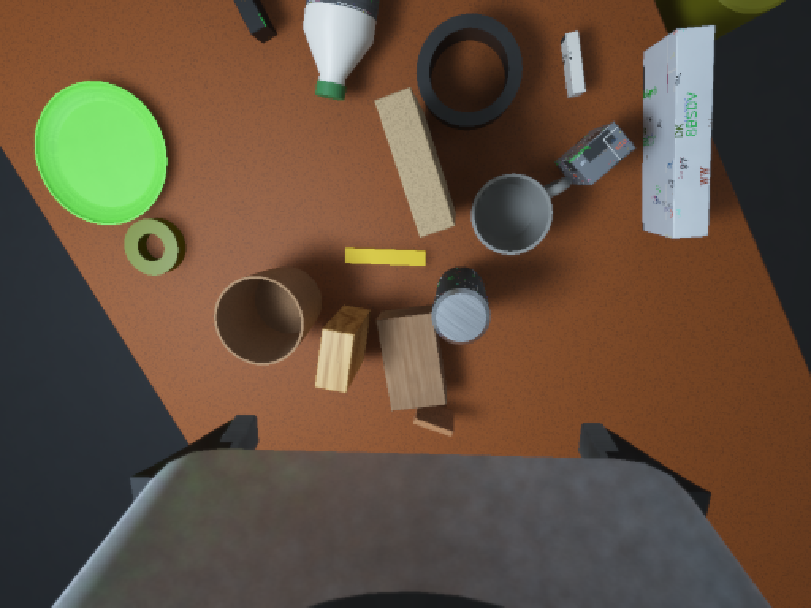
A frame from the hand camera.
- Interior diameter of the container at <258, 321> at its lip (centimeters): 8.7 cm
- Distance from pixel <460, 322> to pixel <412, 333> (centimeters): 11.0 cm
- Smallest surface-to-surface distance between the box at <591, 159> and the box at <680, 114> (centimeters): 3.3 cm
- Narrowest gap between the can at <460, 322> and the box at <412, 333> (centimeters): 0.8 cm
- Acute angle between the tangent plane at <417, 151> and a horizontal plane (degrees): 0°
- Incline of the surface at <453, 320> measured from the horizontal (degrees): 0°
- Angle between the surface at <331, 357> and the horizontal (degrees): 0°
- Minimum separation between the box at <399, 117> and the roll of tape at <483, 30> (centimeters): 0.5 cm
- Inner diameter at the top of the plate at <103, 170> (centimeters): 15.1 cm
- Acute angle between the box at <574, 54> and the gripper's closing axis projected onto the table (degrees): 78°
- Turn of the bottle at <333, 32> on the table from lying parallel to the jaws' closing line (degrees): 81°
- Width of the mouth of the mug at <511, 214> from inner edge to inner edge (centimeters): 7.0 cm
